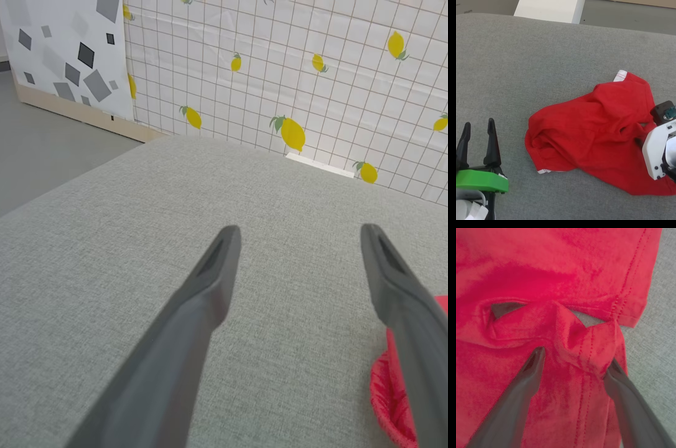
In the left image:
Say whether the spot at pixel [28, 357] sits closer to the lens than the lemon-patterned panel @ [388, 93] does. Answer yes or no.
yes
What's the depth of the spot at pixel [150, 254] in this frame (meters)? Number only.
0.262
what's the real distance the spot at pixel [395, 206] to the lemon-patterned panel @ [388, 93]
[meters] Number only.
0.531
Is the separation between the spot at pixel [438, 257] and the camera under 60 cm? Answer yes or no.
yes
